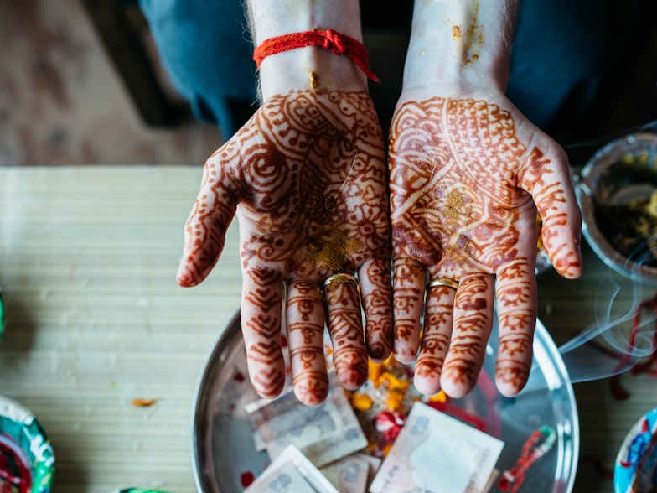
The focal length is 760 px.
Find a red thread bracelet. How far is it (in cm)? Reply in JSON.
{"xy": [318, 41], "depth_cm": 44.0}
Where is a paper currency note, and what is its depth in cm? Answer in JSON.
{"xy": [437, 469], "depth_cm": 44.8}
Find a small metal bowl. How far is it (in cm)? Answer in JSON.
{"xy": [638, 184], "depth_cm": 52.8}
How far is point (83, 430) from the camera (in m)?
0.475
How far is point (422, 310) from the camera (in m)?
0.418
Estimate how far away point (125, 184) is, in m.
0.530
